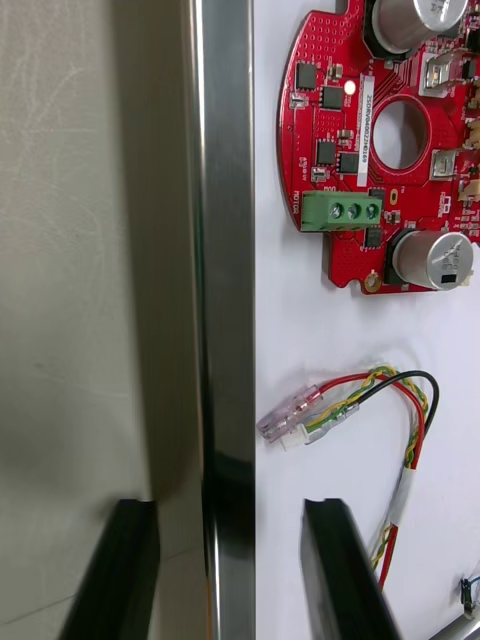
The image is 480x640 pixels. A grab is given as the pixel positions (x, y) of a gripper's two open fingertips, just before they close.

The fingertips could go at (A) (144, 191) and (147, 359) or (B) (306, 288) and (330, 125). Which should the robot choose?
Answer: B

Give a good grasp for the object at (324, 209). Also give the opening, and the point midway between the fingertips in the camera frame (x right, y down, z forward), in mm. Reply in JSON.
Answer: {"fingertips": [[329, 270], [339, 146]], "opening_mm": 34, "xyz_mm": [29, -31, 111]}

